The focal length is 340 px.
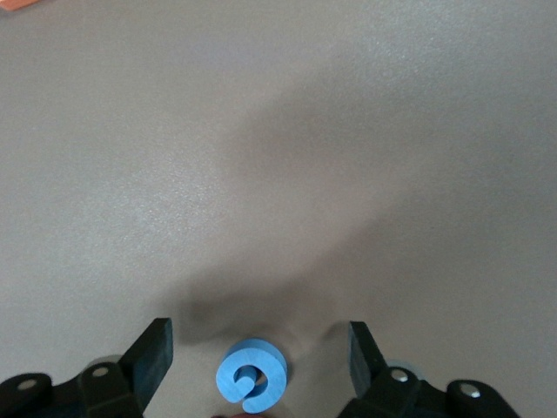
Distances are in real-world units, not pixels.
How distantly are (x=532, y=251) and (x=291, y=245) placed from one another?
10.9cm

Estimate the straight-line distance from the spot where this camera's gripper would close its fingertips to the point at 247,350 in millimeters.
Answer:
13

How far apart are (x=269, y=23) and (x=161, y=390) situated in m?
0.176

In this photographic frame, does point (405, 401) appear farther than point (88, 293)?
No

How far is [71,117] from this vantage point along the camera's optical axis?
5.77 inches

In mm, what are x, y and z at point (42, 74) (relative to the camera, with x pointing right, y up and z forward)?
(-103, 60, 144)

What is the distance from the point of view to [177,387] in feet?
0.534

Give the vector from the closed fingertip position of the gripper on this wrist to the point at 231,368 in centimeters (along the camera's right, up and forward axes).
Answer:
(-1.3, -0.9, -1.1)

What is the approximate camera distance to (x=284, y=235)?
152mm

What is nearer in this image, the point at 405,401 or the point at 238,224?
the point at 405,401

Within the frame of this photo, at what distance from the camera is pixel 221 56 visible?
142 millimetres

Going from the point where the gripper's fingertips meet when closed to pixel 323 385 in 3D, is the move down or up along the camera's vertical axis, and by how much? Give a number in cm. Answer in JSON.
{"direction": "down", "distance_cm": 2.1}

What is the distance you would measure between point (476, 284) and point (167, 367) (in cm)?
14.4

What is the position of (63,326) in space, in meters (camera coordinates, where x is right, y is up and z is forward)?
(-0.104, -0.054, 0.159)

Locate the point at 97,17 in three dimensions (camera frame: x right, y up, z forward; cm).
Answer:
(-7.7, 8.2, 14.1)

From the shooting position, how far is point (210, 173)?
149 mm

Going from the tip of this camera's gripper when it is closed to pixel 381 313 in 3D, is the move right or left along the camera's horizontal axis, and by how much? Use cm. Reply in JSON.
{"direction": "right", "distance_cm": 5.7}

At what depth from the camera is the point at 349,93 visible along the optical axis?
0.469ft

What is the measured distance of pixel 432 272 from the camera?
0.153 meters

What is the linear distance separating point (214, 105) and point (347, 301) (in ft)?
0.347

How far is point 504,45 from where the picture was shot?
0.456 feet

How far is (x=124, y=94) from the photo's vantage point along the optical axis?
0.145 meters

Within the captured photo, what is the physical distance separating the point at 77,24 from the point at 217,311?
5.44 inches

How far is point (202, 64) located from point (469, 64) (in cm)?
11.3
